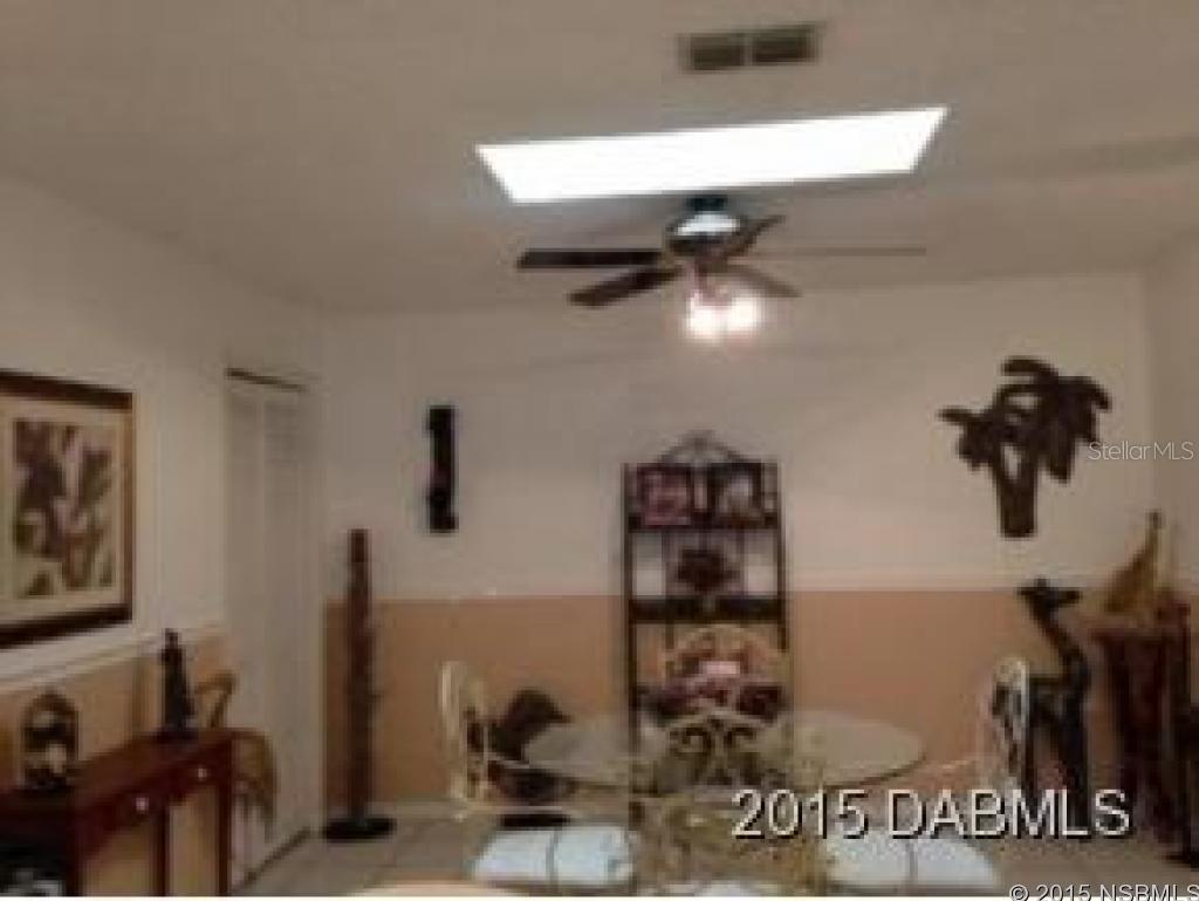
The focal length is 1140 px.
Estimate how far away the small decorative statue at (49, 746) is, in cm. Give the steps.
Opposite edges: (49, 690), (49, 790)
Actual size ≈ 27.0 cm
Size in pixels = 790 − 690 = 100 px
Distance = focal length × actual size ÷ size in pixels = 1140 × 27.0 ÷ 100 = 307.8 cm
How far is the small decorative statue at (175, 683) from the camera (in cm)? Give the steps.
Opposite edges: (177, 630), (176, 738)
Actual size ≈ 35.0 cm
Size in pixels = √((177 − 176)² + (738 − 630)²) = 108 px
Distance = focal length × actual size ÷ size in pixels = 1140 × 35.0 ÷ 108 = 369.4 cm
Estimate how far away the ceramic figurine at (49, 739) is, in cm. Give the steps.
Opposite edges: (49, 689), (49, 789)
Actual size ≈ 26.9 cm
Size in pixels = 789 − 689 = 100 px
Distance = focal length × actual size ÷ size in pixels = 1140 × 26.9 ÷ 100 = 306.7 cm
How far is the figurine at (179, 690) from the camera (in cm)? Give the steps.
Opposite edges: (176, 629), (176, 738)
Actual size ≈ 35.5 cm
Size in pixels = 738 − 629 = 109 px
Distance = focal length × actual size ÷ size in pixels = 1140 × 35.5 ÷ 109 = 371.3 cm
